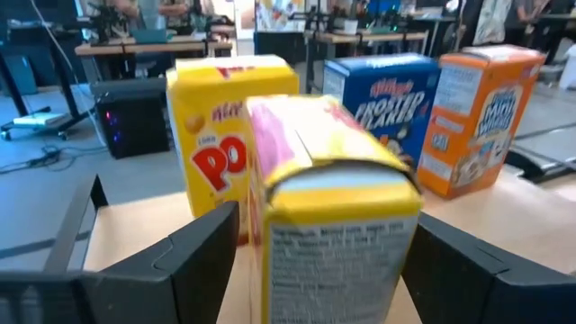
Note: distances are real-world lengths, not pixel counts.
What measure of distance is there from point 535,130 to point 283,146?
393.4 cm

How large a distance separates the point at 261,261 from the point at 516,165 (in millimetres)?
687

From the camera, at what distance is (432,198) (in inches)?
10.52

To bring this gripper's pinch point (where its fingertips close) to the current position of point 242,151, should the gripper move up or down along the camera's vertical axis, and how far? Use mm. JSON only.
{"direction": "up", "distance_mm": 27}

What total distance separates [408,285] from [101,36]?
10.451 ft

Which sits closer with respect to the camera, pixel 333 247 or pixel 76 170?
pixel 333 247

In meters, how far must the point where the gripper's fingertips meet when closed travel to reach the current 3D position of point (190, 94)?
0.095

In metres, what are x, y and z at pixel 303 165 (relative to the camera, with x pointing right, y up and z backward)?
(0.003, 0.000, -0.067)

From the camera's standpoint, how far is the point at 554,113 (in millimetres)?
3441

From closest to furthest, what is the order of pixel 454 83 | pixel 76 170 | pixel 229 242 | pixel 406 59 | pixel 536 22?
pixel 229 242, pixel 406 59, pixel 454 83, pixel 76 170, pixel 536 22

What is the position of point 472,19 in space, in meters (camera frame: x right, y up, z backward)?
(2.620, 2.085, -4.145)

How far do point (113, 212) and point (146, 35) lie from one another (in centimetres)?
261.0

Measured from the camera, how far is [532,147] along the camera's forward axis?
267.8 centimetres

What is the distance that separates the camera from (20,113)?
303.6 centimetres

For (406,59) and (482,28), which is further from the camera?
(482,28)

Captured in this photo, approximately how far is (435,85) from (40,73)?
4801mm

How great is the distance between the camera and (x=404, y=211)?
0.211ft

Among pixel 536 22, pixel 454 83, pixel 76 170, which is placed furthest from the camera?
pixel 536 22

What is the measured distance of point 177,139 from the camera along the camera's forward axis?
16.5 cm

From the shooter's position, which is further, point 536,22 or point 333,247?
point 536,22

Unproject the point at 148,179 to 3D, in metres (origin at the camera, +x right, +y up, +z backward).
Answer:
(-1.068, -0.114, -2.189)

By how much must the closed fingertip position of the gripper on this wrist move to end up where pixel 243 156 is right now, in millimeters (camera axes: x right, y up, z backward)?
(-39, 24, -73)

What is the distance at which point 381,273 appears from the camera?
0.072 metres

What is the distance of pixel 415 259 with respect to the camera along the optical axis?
0.086 m

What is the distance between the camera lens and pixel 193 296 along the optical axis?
69mm

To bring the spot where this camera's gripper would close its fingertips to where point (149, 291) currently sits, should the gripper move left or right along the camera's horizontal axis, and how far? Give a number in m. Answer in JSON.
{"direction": "left", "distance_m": 0.035}

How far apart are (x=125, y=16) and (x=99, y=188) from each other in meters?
3.067
